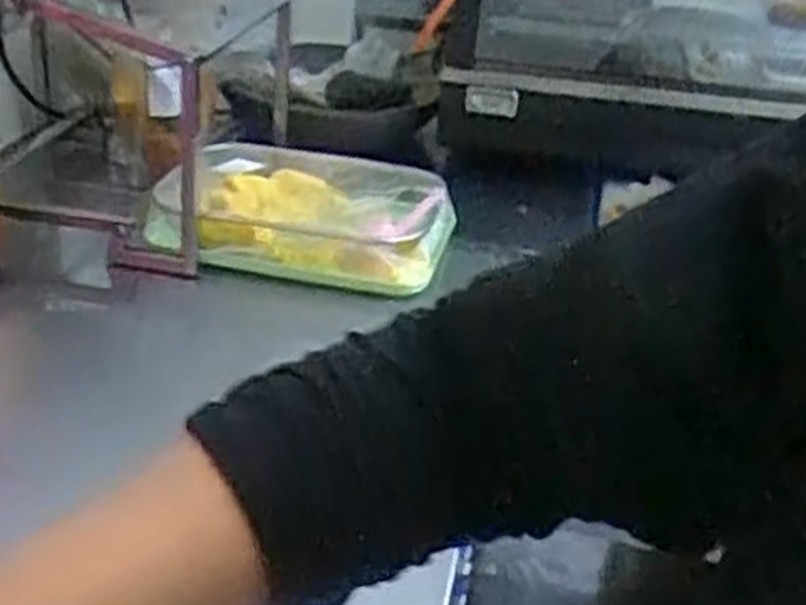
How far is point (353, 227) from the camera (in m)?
1.091
